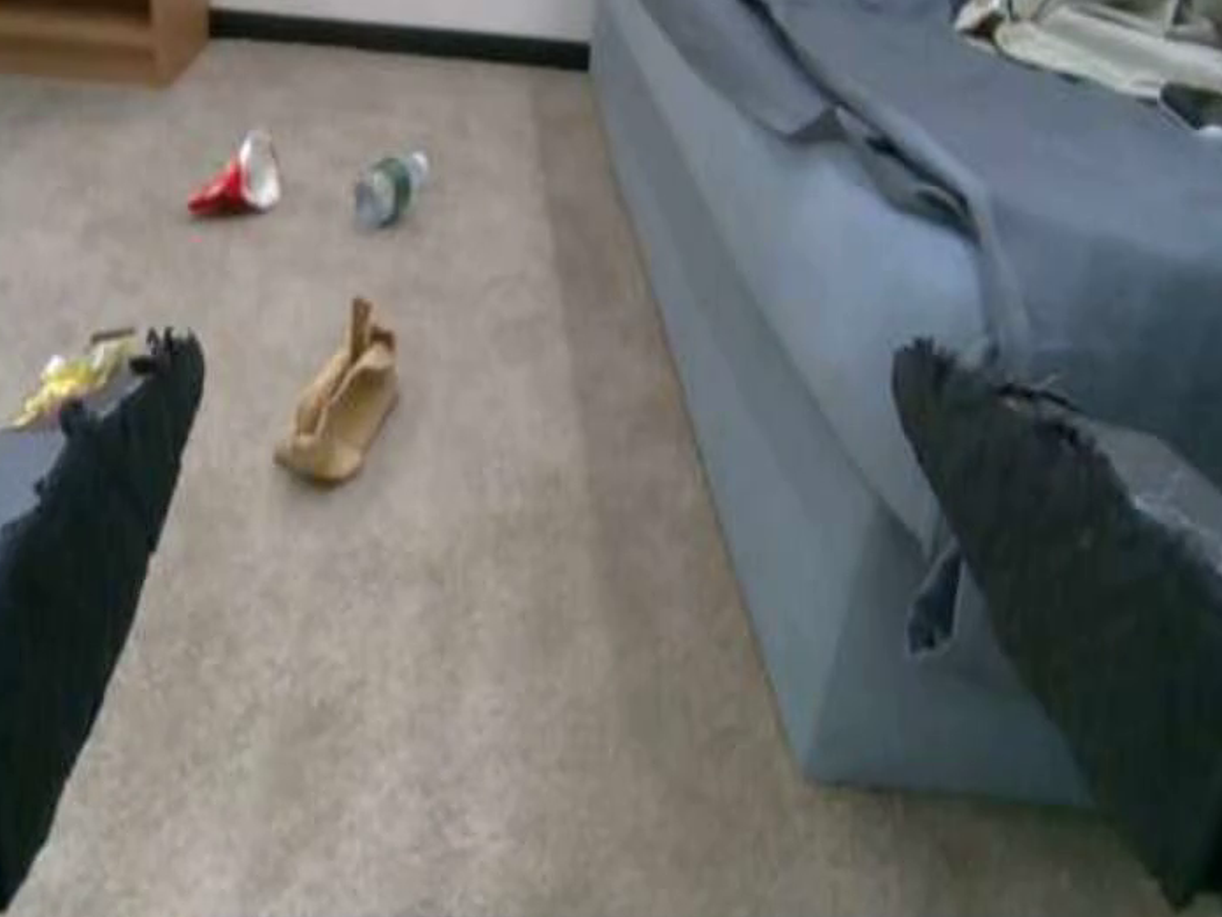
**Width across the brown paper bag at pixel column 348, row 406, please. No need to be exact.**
Around 7 cm.

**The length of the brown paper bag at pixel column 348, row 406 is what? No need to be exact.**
Around 15 cm.

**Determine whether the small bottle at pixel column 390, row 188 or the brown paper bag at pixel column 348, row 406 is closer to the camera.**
The brown paper bag.

